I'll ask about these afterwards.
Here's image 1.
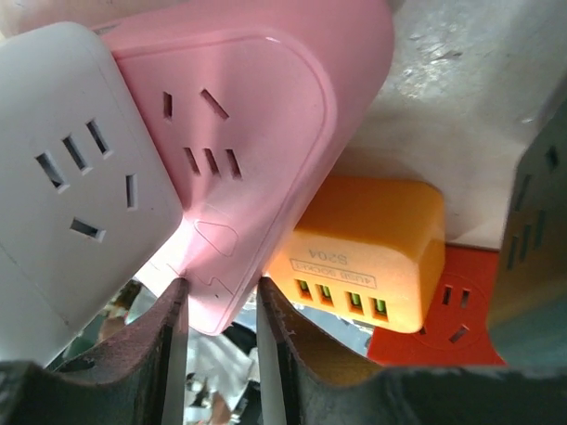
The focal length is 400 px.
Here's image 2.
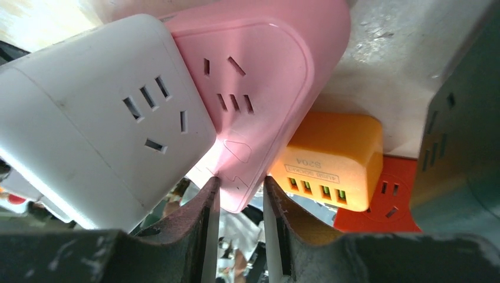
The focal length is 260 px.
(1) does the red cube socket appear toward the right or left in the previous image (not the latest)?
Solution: right
